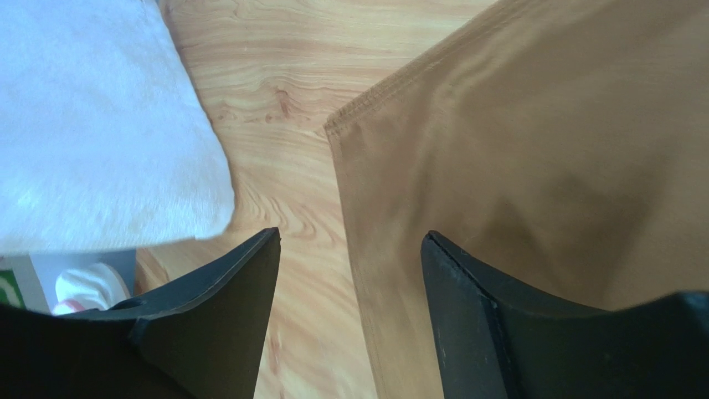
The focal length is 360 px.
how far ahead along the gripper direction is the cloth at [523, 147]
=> about 2.5 centimetres
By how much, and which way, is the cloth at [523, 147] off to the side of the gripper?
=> right 7.0 centimetres
